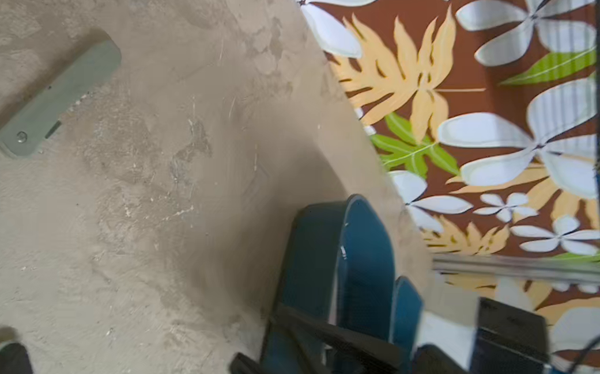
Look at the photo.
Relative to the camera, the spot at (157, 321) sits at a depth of 27.6 cm.
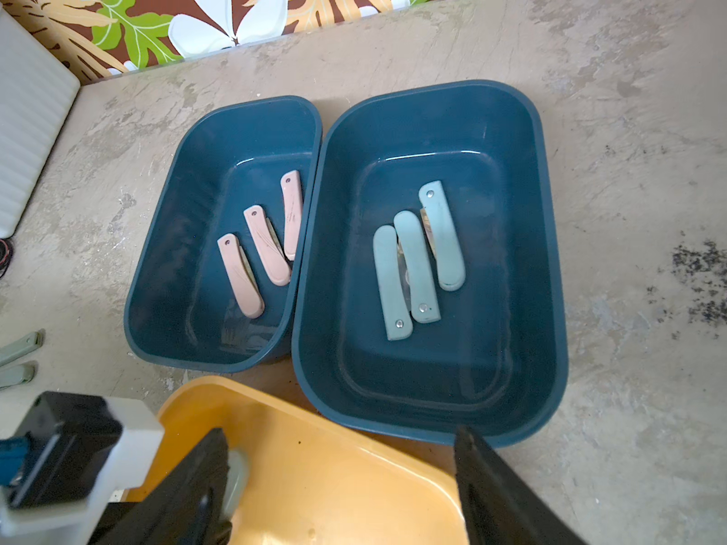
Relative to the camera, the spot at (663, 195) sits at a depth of 25.7 cm.
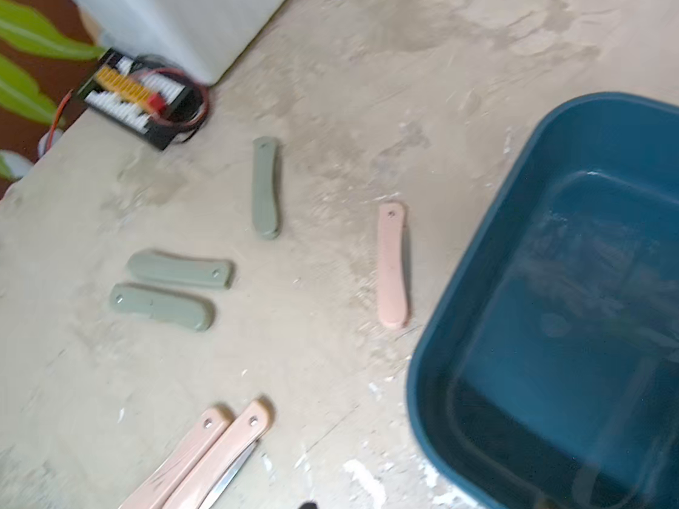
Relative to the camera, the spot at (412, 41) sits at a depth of 41.3 cm.
